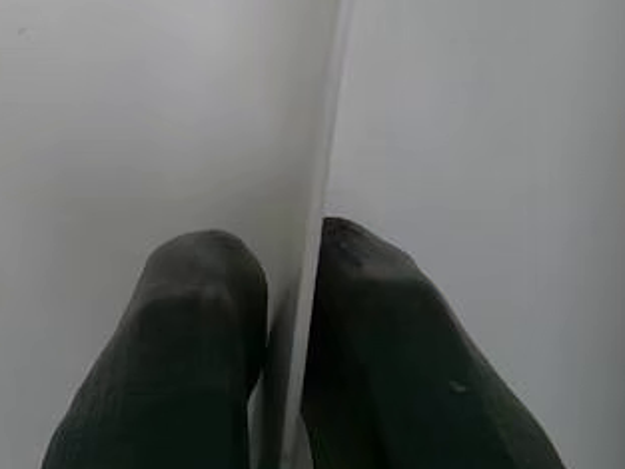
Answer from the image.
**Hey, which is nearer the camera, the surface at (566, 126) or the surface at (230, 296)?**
The surface at (230, 296)

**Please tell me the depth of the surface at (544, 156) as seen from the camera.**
4.8 inches

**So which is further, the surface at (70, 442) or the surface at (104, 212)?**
The surface at (104, 212)

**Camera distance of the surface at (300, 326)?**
3.2 inches

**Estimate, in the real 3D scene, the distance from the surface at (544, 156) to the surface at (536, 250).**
0.6 inches

